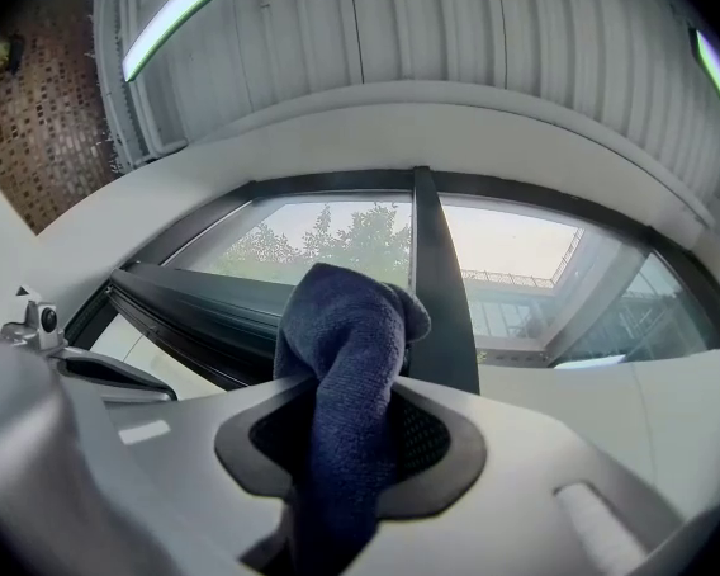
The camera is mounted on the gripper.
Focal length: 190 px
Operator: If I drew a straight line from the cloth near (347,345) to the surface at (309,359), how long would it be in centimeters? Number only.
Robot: 2.5
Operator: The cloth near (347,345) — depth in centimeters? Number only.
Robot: 8.5
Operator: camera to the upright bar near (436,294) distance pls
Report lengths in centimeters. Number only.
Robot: 20.3
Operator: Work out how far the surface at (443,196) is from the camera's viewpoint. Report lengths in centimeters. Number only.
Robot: 79.0
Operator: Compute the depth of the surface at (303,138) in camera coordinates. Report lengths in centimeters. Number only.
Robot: 76.1
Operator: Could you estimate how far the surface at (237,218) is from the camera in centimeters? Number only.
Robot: 90.7
